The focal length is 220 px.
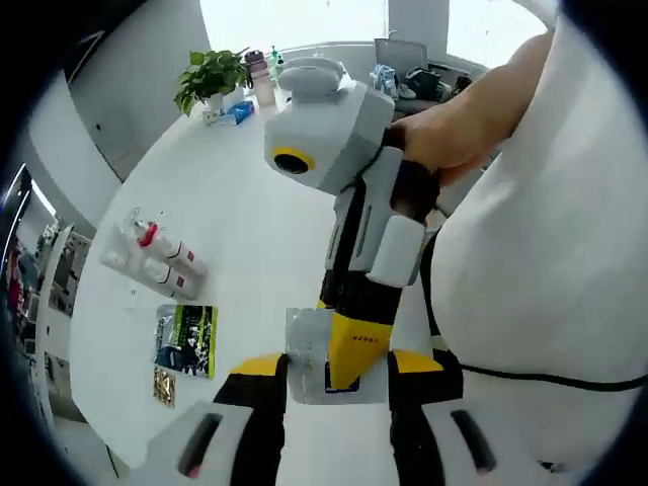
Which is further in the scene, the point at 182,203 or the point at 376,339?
the point at 182,203

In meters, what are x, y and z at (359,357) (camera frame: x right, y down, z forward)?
(0.014, 0.054, 0.105)

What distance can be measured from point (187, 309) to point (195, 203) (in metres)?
0.26

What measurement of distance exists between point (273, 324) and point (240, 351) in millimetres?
66

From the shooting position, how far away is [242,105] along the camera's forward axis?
60.0 cm

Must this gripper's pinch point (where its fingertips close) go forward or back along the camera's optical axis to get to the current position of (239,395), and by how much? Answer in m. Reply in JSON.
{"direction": "back", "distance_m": 0.056}

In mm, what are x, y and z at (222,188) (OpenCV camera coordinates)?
(-255, -155, 427)

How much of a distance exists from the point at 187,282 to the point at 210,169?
0.36m

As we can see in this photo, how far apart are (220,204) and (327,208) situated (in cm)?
23.6

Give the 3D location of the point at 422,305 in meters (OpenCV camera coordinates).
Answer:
(0.122, 0.066, 0.269)

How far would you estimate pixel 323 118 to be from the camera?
3.44 inches

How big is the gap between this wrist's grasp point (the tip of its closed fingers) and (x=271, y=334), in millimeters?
175

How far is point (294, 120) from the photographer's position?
0.296 ft

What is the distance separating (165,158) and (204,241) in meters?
0.62

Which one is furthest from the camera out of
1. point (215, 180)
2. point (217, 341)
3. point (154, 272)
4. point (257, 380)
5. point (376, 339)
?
point (215, 180)

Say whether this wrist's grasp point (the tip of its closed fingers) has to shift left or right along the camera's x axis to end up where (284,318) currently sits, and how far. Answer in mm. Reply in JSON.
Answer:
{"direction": "left", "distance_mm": 65}

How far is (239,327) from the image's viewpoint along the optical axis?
0.907ft

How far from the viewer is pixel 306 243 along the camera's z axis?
33.3 centimetres

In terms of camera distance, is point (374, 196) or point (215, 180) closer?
point (374, 196)

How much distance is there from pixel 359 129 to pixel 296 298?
24.6cm

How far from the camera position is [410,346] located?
245 millimetres

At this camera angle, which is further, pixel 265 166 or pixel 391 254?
pixel 265 166

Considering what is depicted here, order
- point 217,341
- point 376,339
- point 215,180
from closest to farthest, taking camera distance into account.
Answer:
point 376,339, point 217,341, point 215,180

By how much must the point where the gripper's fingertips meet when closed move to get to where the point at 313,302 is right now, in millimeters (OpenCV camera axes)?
(-24, 12, 161)

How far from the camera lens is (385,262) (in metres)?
0.09

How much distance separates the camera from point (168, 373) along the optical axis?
241 millimetres

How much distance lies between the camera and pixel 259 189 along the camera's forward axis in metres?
0.41
